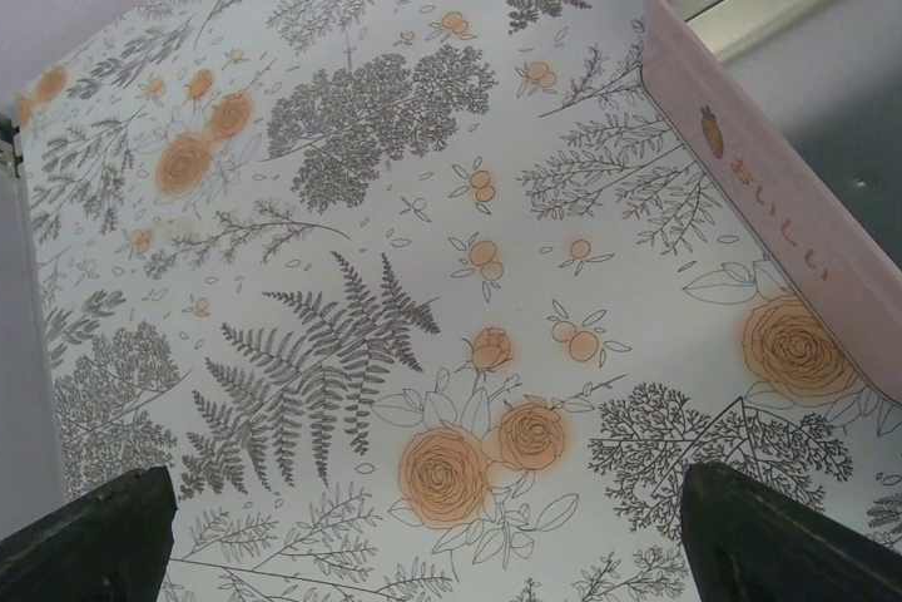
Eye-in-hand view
> Determine the left-right offset of the pink-sided container located at column 882, row 320 from the fingertips.
0.136 m right.
> Along the gripper's pointing direction, would the pink-sided container located at column 882, row 320 lie beyond a 0.2 m advance? Return a boolean.
False
